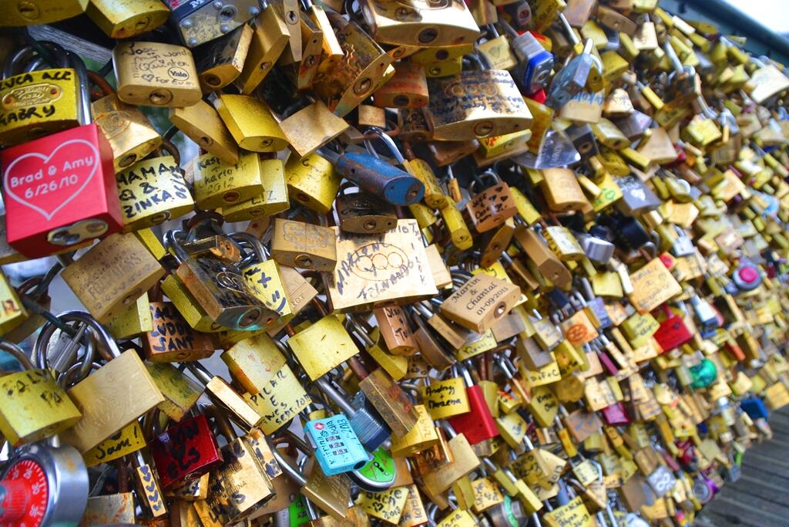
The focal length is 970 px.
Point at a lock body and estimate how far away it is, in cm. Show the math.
Position in the image: (157, 76)
Edge pixels: (112, 61), (199, 88)
Apparent span = √((199 - 112)² + (88 - 61)²) = 91 px
Physical span ≈ 4.6 cm
Depth = focal length × physical span / apparent span = 970 × 4.6 / 91 = 49.0 cm
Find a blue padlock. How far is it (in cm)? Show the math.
Position in the image: (379, 172)
Edge pixels: (324, 149), (423, 196)
Apparent span = √((423 - 324)² + (196 - 149)²) = 110 px
Physical span ≈ 6.3 cm
Depth = focal length × physical span / apparent span = 970 × 6.3 / 110 = 55.6 cm
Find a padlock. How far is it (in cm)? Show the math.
Position in the image: (107, 393)
Edge pixels: (101, 440), (105, 330)
Apparent span = √((105 - 101)² + (440 - 330)²) = 110 px
Physical span ≈ 5.2 cm
Depth = focal length × physical span / apparent span = 970 × 5.2 / 110 = 45.9 cm
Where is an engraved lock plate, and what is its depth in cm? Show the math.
Position in the image: (381, 268)
Edge pixels: (326, 285), (426, 255)
Apparent span = √((426 - 326)² + (285 - 255)²) = 104 px
Physical span ≈ 6.3 cm
Depth = focal length × physical span / apparent span = 970 × 6.3 / 104 = 58.8 cm
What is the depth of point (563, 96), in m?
0.740
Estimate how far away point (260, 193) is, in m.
0.536
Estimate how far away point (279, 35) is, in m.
0.505
